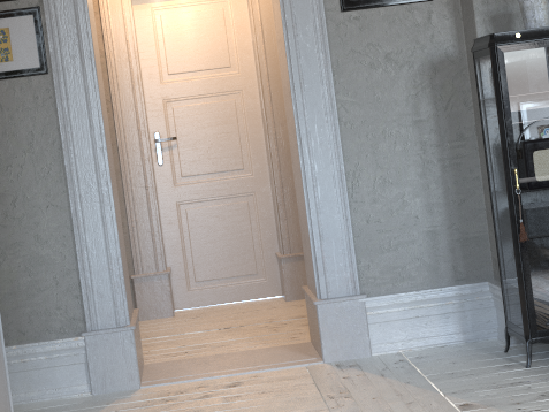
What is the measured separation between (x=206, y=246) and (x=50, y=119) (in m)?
2.30

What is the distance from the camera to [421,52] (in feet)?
16.5

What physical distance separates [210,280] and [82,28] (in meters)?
2.59

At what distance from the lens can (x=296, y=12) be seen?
496 centimetres

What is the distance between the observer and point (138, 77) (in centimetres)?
672

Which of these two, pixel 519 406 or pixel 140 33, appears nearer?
pixel 519 406

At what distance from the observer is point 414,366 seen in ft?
15.8

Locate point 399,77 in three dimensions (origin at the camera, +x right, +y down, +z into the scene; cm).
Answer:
(62, -63, 504)

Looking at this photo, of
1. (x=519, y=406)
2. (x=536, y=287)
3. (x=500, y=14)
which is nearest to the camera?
(x=519, y=406)

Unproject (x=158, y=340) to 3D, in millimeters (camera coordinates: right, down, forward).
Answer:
(-695, 798, 6097)

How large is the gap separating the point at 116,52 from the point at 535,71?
10.3 feet

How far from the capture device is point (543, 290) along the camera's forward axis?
454 cm

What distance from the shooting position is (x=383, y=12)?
5.01 m

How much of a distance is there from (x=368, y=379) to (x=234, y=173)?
8.56 ft

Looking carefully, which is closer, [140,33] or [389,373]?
[389,373]

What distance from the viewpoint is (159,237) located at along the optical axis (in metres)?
6.79

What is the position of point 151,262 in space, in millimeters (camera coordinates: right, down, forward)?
(-823, 379, 6792)

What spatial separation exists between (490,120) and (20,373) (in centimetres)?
254

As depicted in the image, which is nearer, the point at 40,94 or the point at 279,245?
the point at 40,94

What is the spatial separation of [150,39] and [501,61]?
121 inches

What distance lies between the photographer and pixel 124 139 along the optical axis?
264 inches

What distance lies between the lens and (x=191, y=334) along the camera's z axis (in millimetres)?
6151

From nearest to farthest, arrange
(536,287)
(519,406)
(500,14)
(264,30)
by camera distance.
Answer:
(519,406), (536,287), (500,14), (264,30)
